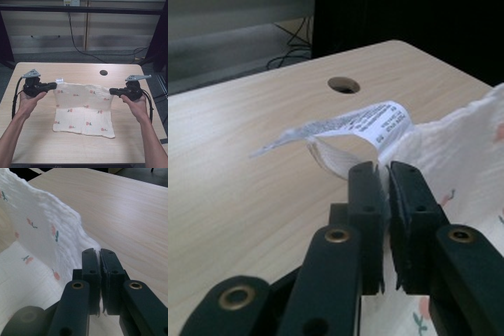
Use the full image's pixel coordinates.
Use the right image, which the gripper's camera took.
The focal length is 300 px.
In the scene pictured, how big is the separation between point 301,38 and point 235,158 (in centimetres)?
198.1

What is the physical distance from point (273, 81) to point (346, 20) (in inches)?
39.93

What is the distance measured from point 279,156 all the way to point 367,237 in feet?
0.858

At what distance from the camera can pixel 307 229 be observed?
269mm

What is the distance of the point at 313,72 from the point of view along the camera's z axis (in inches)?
18.53

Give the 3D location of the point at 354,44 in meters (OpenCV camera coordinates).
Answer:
(0.085, -0.547, 1.337)

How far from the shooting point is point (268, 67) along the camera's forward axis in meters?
1.781

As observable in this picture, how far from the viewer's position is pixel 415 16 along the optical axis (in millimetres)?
1074

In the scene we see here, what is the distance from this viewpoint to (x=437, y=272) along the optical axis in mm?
72

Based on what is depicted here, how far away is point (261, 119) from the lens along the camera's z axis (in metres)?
0.367

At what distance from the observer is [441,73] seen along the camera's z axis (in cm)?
54.4

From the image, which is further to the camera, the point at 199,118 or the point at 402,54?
the point at 402,54

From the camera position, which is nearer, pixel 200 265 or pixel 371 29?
pixel 200 265

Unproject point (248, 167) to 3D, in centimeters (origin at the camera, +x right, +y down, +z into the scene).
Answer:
(-8.7, -0.1, 31.0)

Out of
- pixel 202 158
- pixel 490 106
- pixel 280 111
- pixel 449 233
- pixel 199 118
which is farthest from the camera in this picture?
pixel 280 111

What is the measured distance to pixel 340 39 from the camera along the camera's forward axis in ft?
4.489

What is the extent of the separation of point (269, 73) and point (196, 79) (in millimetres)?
1338
